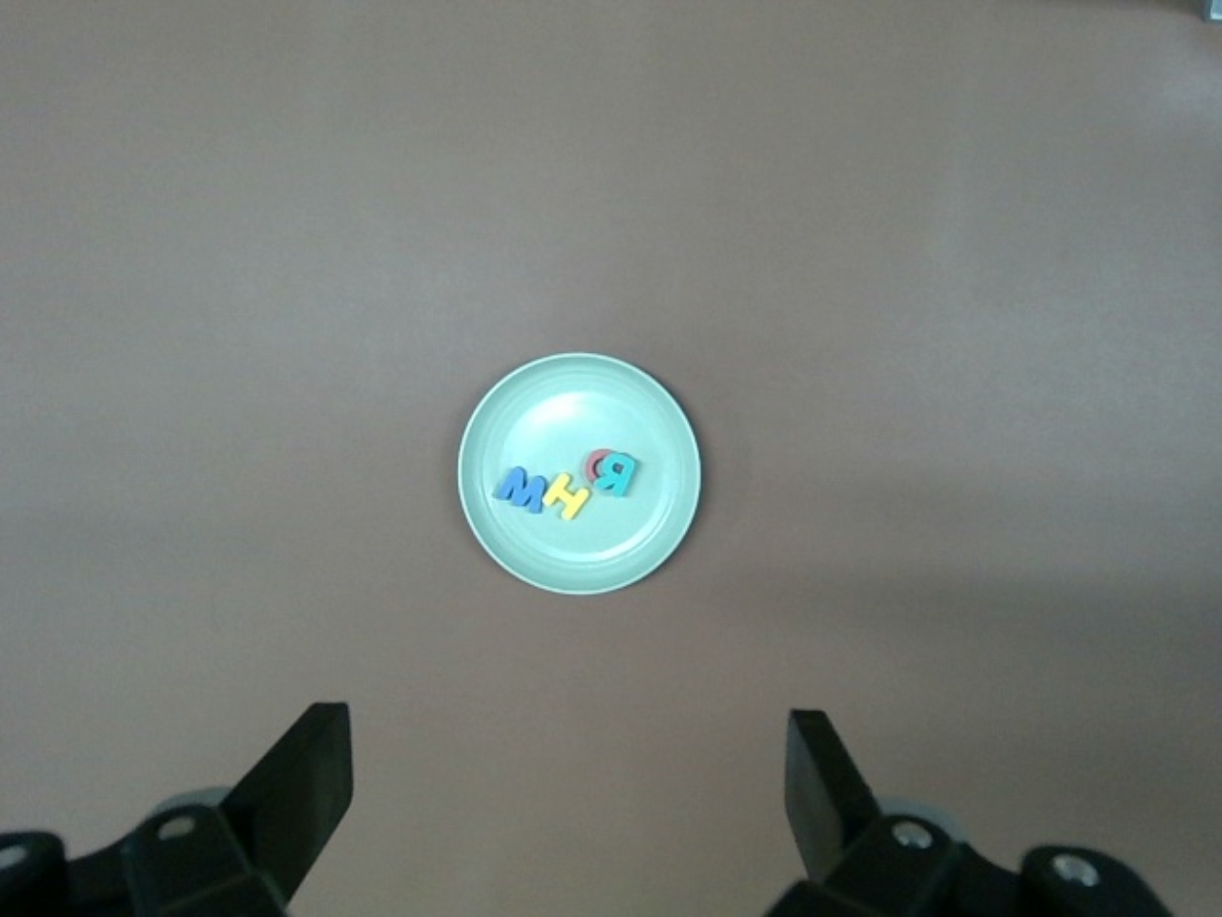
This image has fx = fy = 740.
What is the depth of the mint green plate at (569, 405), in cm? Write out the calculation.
Physical size ~ 19.9 cm
Edge pixels: (459, 473), (699, 473)
Size in the image = 699 - 459 = 240 px
Distance from the camera = focal length * physical size / size in the image = 740 * 19.9 / 240 = 61.4 cm
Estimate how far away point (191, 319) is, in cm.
63.4
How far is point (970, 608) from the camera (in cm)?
62.9
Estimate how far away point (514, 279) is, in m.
0.619
